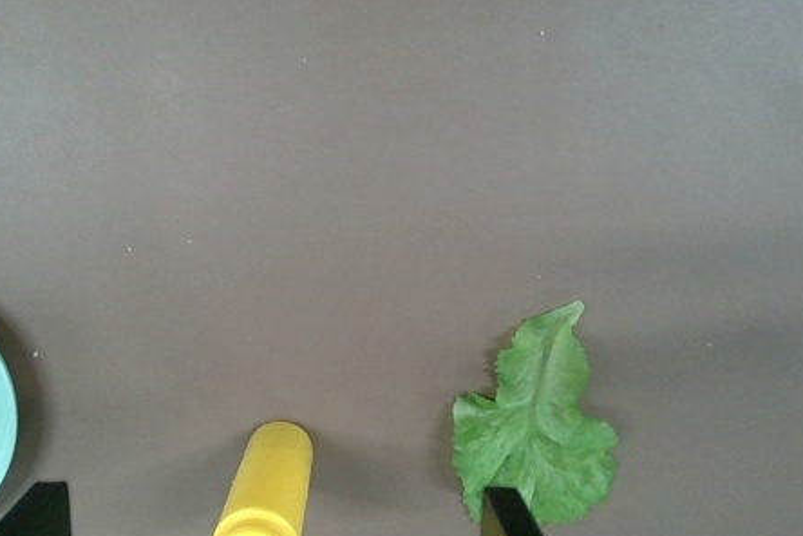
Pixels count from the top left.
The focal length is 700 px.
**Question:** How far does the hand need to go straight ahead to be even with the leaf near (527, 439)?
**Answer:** ~31.2 cm

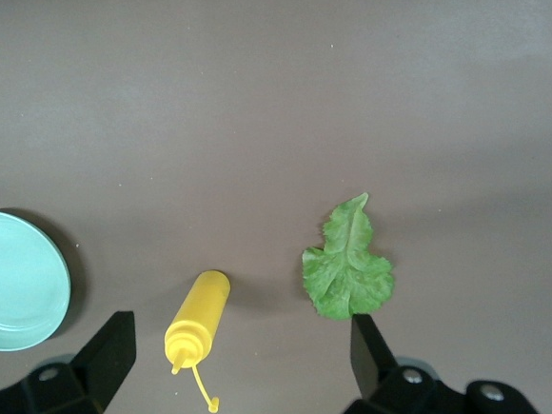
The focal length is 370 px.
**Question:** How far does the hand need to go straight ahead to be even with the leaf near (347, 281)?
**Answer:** ~30.3 cm

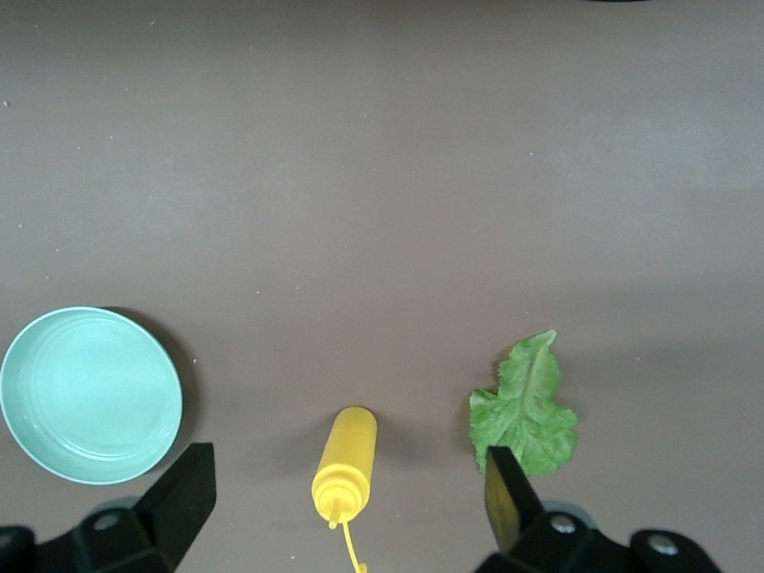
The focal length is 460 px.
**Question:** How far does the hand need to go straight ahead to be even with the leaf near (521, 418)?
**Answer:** ~31.2 cm

